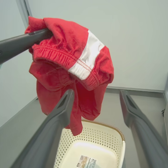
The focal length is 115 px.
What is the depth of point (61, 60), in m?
0.139
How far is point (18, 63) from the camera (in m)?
0.735
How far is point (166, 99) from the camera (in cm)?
72.2
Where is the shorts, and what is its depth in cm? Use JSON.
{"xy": [60, 49], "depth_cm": 14.3}
